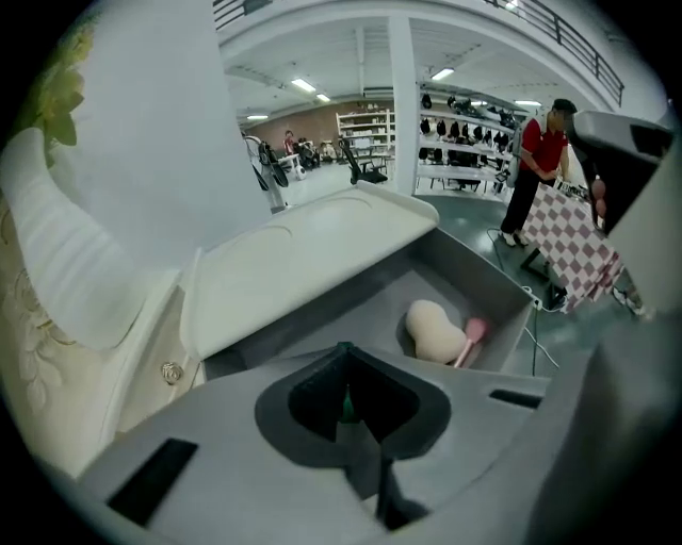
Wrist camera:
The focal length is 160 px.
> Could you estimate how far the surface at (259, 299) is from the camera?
The surface at (259, 299) appears at a camera distance of 104 millimetres.
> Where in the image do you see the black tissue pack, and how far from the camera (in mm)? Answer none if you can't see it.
none
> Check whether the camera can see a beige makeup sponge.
yes
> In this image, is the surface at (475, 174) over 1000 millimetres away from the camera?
yes
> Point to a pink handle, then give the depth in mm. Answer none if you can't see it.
(471, 332), 117 millimetres
